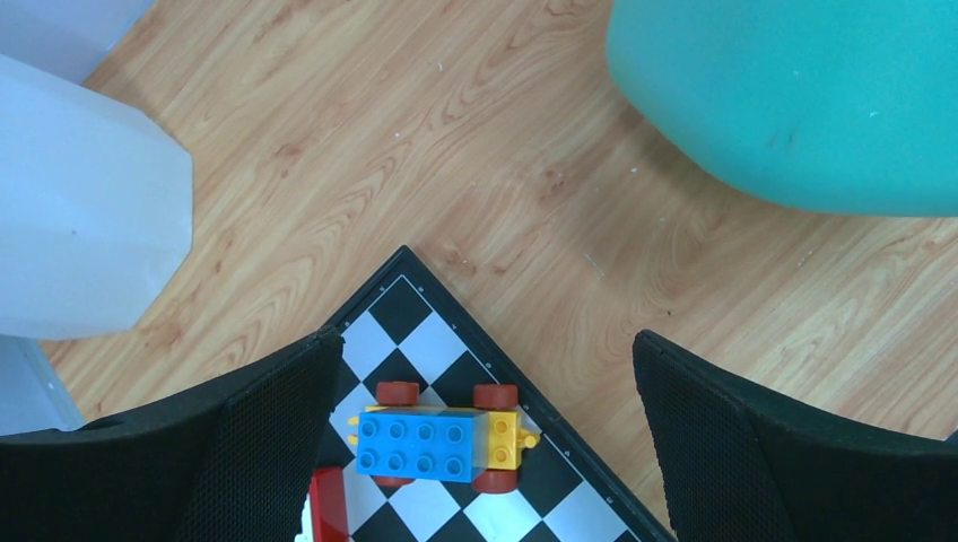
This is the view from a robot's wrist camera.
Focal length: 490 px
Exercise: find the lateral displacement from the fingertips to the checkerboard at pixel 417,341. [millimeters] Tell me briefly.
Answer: Close to 49 mm left.
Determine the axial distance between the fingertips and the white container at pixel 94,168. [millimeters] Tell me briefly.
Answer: 194 mm in the pointing direction.
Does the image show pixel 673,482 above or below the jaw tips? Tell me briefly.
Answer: Pixel 673,482 appears below the jaw tips in the image.
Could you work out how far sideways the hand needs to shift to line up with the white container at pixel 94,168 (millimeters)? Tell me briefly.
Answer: Should be 285 mm left.
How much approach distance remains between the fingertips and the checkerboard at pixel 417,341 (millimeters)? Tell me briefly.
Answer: About 96 mm.
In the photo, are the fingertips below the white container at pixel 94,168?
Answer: Yes.
